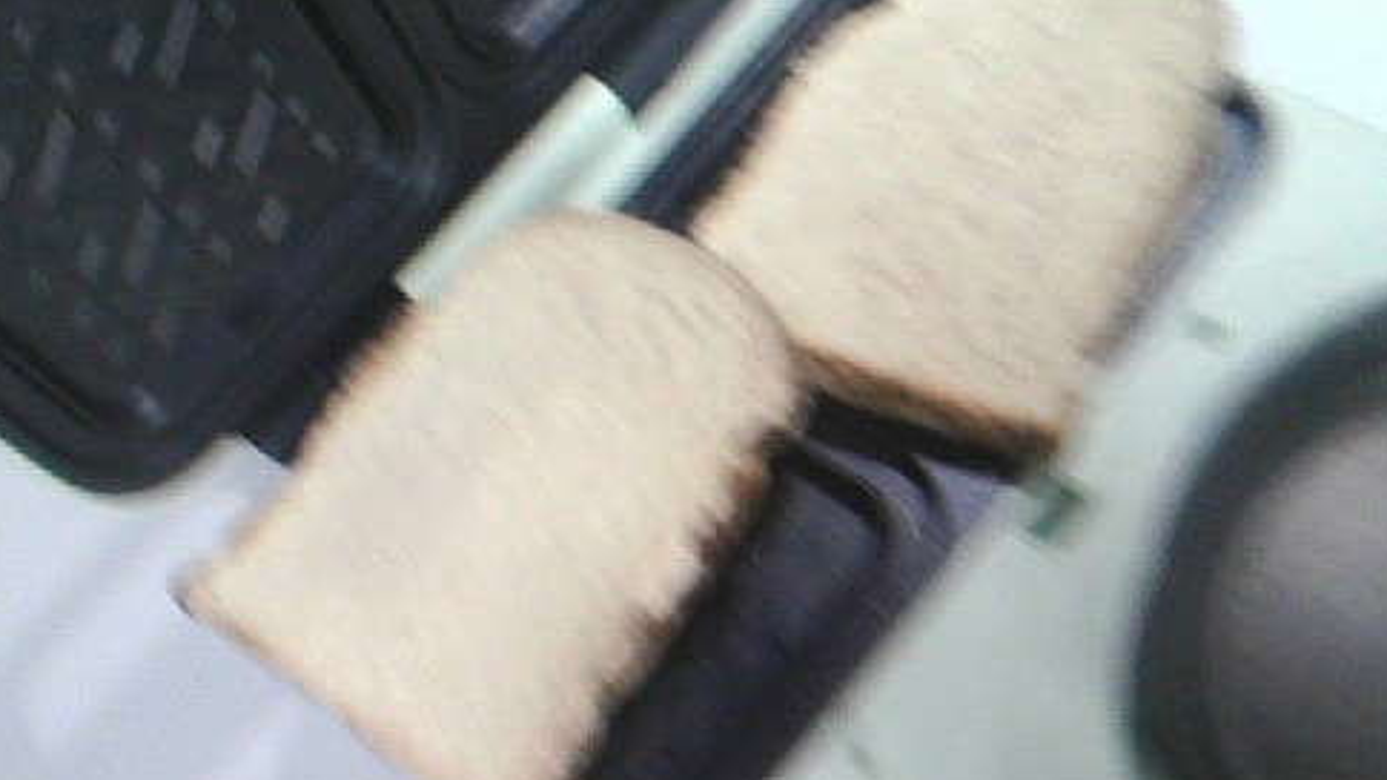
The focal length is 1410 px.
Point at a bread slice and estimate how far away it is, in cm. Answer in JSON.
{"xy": [502, 517], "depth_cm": 31.9}
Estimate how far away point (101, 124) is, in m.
0.281
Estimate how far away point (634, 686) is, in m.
0.324
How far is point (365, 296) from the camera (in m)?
0.355
